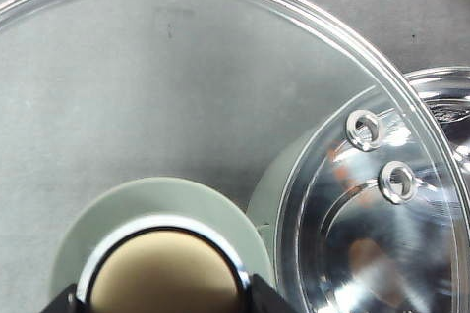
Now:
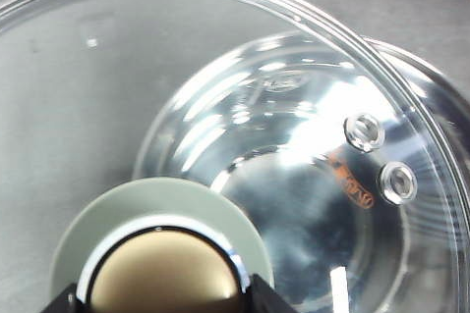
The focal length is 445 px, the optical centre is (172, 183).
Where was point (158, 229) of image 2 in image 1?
moved
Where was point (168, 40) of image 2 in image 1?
[305, 49]
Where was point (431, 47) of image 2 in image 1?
out of view
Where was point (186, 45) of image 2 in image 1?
[322, 57]
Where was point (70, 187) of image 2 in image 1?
[181, 176]
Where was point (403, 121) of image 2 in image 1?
out of view
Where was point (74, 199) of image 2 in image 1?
hidden
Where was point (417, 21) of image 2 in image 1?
out of view
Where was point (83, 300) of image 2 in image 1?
on the gripper
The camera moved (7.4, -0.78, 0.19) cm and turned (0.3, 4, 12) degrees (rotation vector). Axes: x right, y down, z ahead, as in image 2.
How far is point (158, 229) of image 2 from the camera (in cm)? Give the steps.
In image 1: it moved, so can't triangulate
Depth ≈ 11.4 cm
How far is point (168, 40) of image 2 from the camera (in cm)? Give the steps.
In image 1: (305, 49)
Lens distortion: small
Without the rotation = (305, 49) rotated by (-0.3, -4, -12) degrees = (242, 33)
Shift in x = 242 - 168 = 74 px
Pixels from centre = 242 - 172 = 70 px
Depth = (focal length * move right - pixels from centre * move ahead) / shift = (445 * 7.4 - 70 * 0.19) / 74 = (3293 - 13.3) / 74 = 3279.7 / 74 = 44.3 cm
